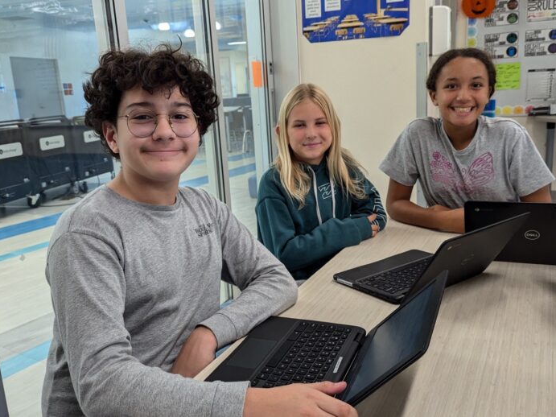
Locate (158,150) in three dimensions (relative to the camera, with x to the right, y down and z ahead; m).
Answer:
(-0.25, -0.12, 1.01)

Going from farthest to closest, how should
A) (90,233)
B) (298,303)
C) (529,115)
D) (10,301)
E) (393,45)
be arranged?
(529,115)
(393,45)
(10,301)
(298,303)
(90,233)

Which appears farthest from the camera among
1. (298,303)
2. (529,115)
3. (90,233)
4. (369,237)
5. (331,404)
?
(529,115)

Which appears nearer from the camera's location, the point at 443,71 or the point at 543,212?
the point at 543,212

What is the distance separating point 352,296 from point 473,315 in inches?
10.8

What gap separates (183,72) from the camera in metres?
1.06

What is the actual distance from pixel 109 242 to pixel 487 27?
4198 millimetres

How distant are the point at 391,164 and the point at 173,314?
117 cm

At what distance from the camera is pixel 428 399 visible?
76 centimetres

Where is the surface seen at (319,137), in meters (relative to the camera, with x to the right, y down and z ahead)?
(0.15, -0.25, 1.74)

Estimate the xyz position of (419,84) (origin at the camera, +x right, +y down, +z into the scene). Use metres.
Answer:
(0.78, -0.68, 2.69)

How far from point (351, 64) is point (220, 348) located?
222cm

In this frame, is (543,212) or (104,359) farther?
(543,212)

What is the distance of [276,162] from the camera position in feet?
5.72

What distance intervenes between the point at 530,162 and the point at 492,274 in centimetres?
63

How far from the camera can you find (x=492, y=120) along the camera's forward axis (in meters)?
1.77

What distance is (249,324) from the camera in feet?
3.38

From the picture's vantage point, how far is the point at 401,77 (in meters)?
2.74

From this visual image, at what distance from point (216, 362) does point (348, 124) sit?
88.3 inches

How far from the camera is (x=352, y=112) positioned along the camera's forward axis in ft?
9.51

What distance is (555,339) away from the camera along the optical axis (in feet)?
3.06

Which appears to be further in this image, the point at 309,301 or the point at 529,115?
the point at 529,115

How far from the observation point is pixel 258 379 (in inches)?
32.7
